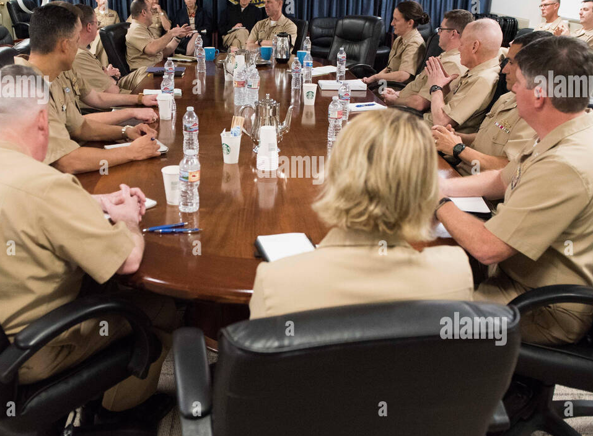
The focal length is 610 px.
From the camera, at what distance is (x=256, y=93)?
11.7 feet

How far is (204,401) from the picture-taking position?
1183mm

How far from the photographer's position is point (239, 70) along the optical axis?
11.5 ft

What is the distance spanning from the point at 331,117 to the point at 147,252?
4.19 feet

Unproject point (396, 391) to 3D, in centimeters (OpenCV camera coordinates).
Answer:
(15, 26, 94)

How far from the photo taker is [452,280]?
1.09 meters

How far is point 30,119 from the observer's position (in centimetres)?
147

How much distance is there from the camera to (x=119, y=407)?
1964 millimetres

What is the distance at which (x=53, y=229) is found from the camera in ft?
4.52

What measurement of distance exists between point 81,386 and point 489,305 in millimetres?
1052

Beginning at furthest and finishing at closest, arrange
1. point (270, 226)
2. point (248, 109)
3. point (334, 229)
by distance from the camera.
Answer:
point (248, 109) → point (270, 226) → point (334, 229)

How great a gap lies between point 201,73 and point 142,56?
878mm

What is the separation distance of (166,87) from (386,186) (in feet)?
6.87

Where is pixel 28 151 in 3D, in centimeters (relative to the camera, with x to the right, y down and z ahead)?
(-67, -17, 151)

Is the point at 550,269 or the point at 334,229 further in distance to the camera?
the point at 550,269

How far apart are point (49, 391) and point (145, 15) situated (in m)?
4.13

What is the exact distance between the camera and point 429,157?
1.09m

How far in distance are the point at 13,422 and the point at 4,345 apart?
0.21 metres

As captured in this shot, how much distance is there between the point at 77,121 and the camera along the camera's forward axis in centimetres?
261

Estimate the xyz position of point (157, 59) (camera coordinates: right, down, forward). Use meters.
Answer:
(-1.20, -1.37, 5.16)

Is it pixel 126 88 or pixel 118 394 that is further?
pixel 126 88

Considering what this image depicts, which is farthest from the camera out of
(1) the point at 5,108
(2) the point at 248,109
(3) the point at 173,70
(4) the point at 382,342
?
(3) the point at 173,70

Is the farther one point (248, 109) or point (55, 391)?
point (248, 109)
